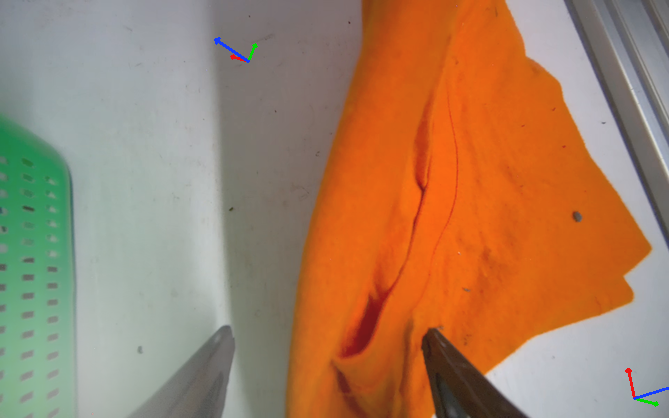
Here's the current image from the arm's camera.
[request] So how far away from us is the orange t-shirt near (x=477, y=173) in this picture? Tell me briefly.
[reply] Estimated at 13.3 cm.
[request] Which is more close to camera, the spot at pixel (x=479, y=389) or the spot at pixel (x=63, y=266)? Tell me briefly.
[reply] Going with the spot at pixel (x=479, y=389).
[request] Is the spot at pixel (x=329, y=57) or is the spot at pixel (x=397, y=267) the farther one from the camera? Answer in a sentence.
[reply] The spot at pixel (x=329, y=57) is more distant.
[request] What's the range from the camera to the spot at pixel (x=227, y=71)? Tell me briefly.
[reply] About 15.7 cm from the camera.
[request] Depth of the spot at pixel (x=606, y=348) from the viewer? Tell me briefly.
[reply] About 12.7 cm from the camera.
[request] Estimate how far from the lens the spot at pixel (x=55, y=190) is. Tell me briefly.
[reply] 12.4 cm, roughly.
